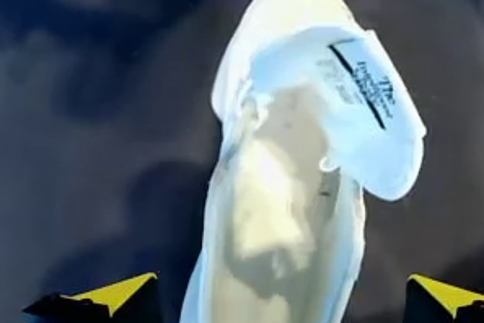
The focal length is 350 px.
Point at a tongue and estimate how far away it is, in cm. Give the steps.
Position in the image: (370, 116)
Edge pixels: (290, 38), (419, 167)
Apparent span = √((419 - 290)² + (167 - 38)²) = 182 px
Physical span ≈ 6.0 cm
Distance from the camera = focal length × physical span / apparent span = 350 × 6.0 / 182 = 11.5 cm
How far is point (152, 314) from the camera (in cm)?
9.3
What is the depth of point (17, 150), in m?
0.216
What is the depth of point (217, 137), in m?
0.250
